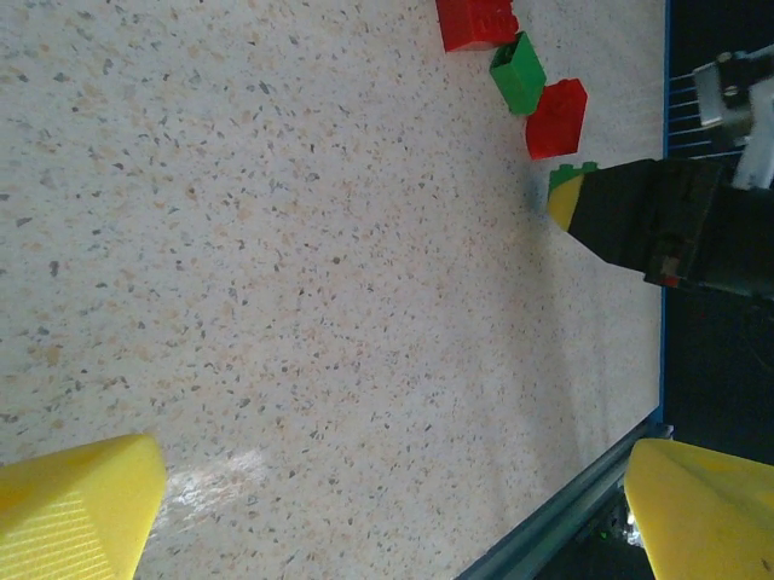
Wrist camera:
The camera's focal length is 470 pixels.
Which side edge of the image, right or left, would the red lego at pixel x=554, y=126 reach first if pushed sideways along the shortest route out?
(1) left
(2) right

2

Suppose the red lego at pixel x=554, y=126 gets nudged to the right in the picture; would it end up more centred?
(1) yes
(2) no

2

